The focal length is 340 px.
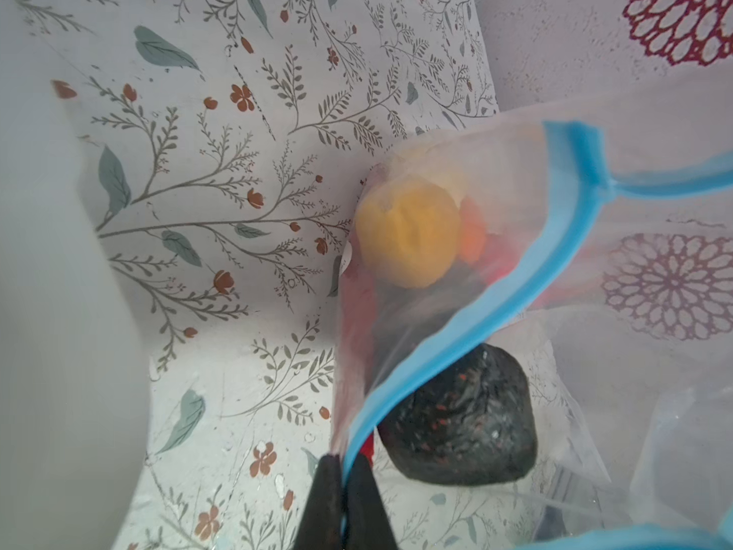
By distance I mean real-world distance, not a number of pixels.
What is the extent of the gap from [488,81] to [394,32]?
0.262 meters

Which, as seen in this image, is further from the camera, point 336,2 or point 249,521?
point 336,2

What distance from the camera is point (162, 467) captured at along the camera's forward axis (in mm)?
147

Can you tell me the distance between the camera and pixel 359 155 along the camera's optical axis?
286 millimetres

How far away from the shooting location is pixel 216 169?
188 mm

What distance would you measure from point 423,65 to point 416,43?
0.077ft

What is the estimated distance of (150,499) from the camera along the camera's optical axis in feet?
0.464

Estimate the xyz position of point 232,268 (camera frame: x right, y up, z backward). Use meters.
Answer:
(-0.076, 0.003, -0.186)

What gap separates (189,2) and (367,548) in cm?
25.6

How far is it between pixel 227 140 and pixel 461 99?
1.215 feet

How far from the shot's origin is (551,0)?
55.9cm

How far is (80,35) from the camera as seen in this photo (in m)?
0.148

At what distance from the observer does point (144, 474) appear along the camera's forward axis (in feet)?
0.464

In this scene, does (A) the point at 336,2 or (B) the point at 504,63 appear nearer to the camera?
(A) the point at 336,2

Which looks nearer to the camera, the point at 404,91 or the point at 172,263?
the point at 172,263

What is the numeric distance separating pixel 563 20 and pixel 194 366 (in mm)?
690

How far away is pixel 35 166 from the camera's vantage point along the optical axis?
5.07 inches

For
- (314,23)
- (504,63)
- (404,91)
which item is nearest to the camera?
(314,23)

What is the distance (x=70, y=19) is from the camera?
0.146m

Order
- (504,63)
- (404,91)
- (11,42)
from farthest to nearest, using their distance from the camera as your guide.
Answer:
(504,63) > (404,91) > (11,42)

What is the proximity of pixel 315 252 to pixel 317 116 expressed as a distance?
0.330 feet

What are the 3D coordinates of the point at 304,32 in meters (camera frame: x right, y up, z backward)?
(-0.049, 0.175, -0.260)

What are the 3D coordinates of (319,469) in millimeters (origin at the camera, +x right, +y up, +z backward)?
(-12, -44, -81)
